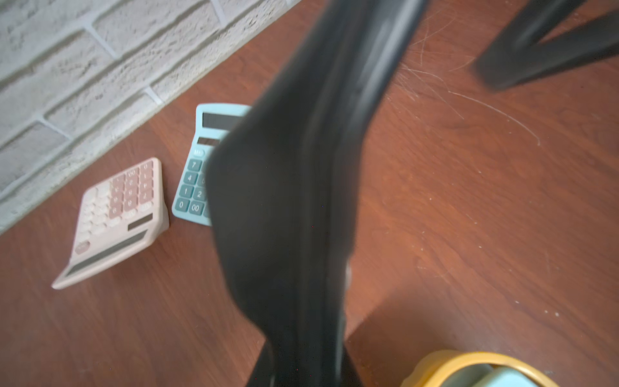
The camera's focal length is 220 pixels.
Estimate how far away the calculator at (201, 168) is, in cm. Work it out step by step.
Actual size ≈ 15.0 cm
Edge pixels: (185, 219), (224, 103)
Size in the image = sqrt((224 - 185)^2 + (219 - 103)^2) = 122 px
Depth = focal length * actual size / size in the image = 220 * 15.0 / 122 = 27.0 cm
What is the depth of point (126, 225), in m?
0.271
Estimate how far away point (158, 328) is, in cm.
24.4
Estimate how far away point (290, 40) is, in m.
0.370
